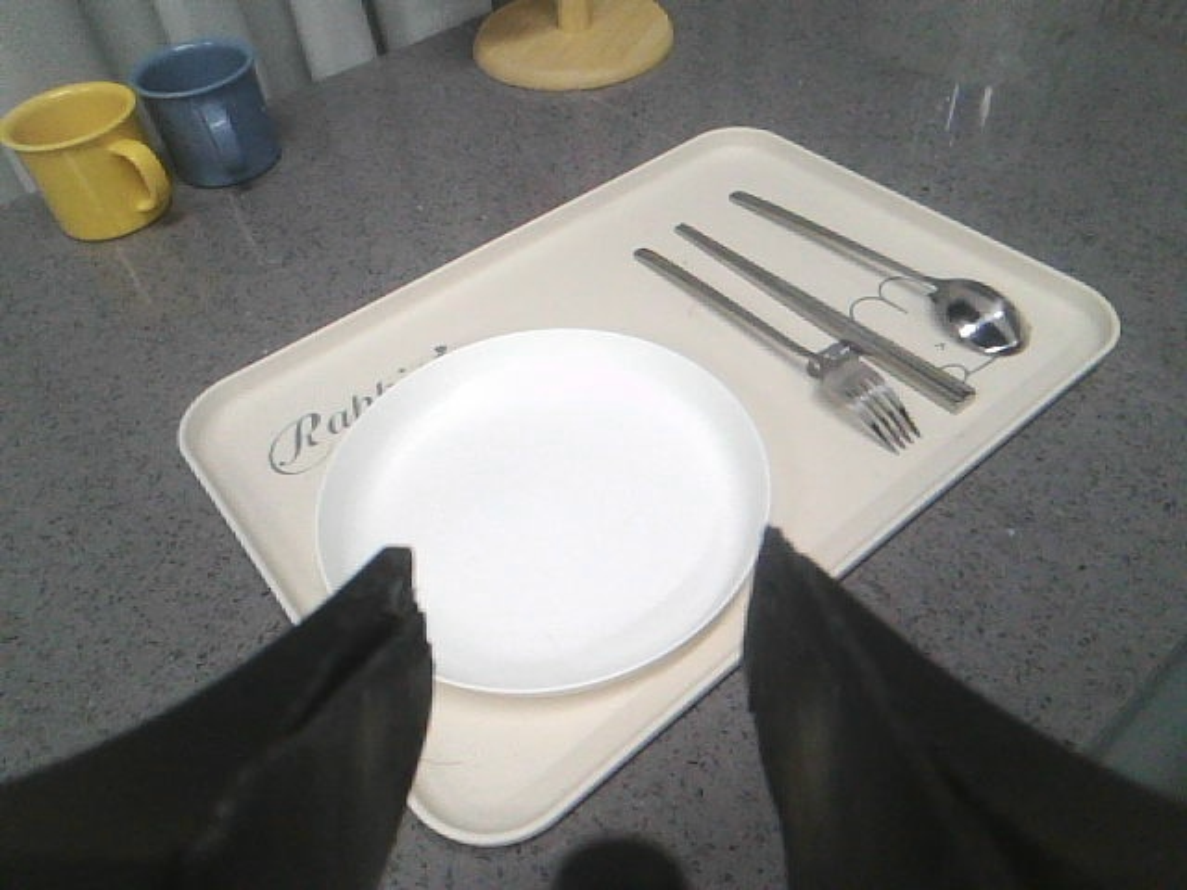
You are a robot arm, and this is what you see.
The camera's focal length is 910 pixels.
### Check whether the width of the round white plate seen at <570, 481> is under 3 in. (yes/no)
no

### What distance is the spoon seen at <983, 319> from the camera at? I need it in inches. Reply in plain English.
The spoon seen at <983, 319> is at a depth of 16.9 in.

